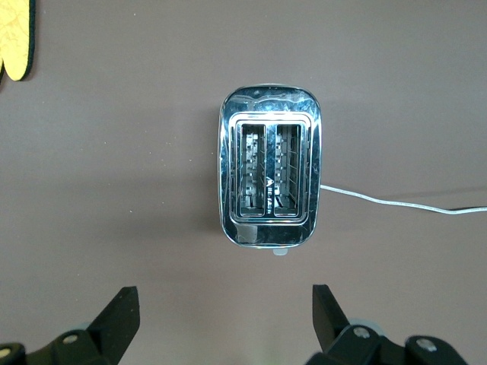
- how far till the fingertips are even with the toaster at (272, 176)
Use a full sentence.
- Depth-wise, along the approach, the toaster at (272, 176) lies in front of the fingers by 28 cm.
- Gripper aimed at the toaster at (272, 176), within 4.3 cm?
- no
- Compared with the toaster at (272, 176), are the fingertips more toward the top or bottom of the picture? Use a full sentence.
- The fingertips are closer to the bottom edge than the toaster at (272, 176).
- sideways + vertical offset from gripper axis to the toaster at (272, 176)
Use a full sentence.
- The sideways and vertical offset from the gripper's axis to the toaster at (272, 176) is 5 cm to the right and 4 cm up.
